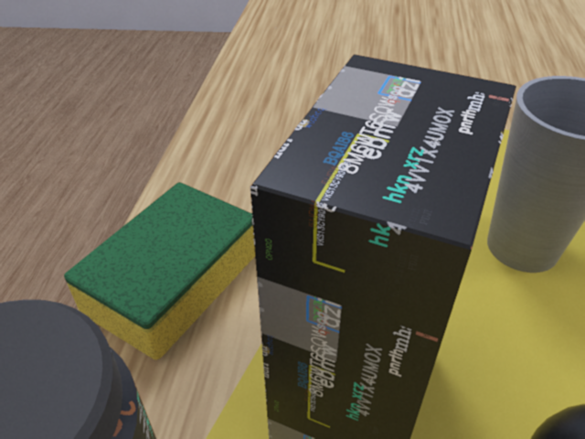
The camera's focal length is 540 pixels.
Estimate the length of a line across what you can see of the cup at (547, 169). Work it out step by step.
Real size ≈ 12.3 cm
Endpoints: (527, 272), (567, 76)
Size in the image = √((567 - 527)² + (272 - 76)²) = 200 px
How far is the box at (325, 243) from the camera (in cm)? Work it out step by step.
Real size ≈ 6.1 cm
Endpoints: (252, 223), (461, 280)
Size in the image = √((461 - 252)² + (280 - 223)²) = 217 px
Distance from the camera = focal length × real size / size in the image = 540 × 6.1 / 217 = 15.2 cm
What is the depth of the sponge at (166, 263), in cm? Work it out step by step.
Real size ≈ 7.2 cm
Endpoints: (125, 225), (210, 304)
Size in the image = √((210 - 125)² + (304 - 225)²) = 116 px
Distance from the camera = focal length × real size / size in the image = 540 × 7.2 / 116 = 33.5 cm
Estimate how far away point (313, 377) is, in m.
0.204
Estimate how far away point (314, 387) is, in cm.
20.8
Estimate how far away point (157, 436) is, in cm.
27.1
